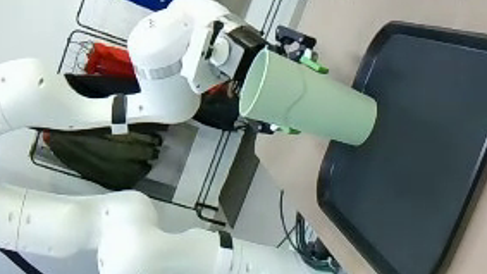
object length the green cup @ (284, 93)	16.7 cm.
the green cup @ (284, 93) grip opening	7.2 cm.
